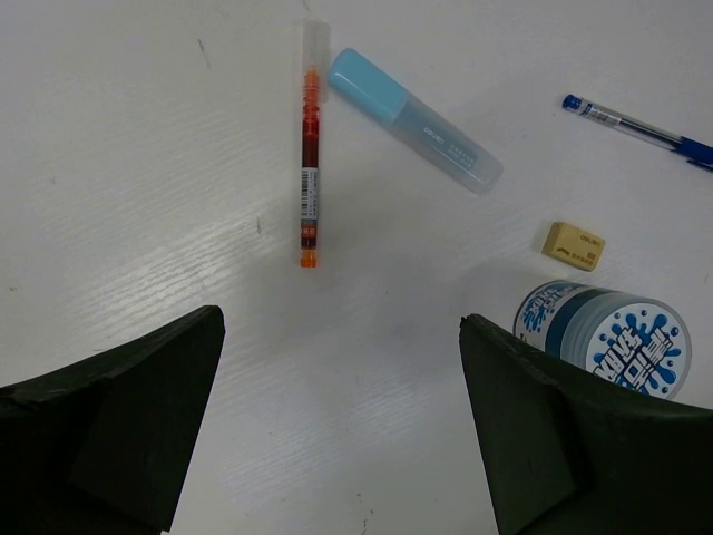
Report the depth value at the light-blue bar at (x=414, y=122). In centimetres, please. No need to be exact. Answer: Approx. 25 centimetres.
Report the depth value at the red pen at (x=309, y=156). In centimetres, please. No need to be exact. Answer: Approx. 25 centimetres.
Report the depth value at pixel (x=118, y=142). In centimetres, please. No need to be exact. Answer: Approx. 24 centimetres.
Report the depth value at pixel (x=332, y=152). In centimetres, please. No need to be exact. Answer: Approx. 26 centimetres.
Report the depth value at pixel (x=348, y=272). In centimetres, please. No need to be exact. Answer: Approx. 27 centimetres.
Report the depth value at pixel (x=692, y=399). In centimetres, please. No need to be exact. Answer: Approx. 31 centimetres.
